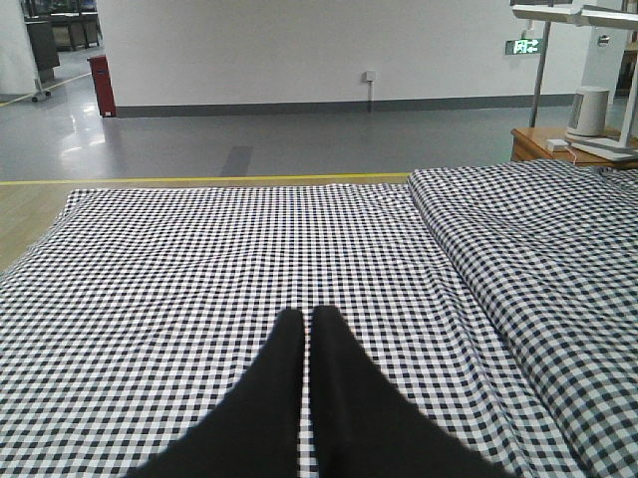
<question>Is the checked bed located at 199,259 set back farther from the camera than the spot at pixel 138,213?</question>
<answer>No</answer>
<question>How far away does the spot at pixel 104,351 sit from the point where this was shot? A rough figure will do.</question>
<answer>81 cm from the camera.</answer>
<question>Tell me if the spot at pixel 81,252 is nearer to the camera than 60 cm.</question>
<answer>No</answer>
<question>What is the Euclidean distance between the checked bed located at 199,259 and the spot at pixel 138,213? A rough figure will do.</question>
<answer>Straight line: 35 cm.</answer>
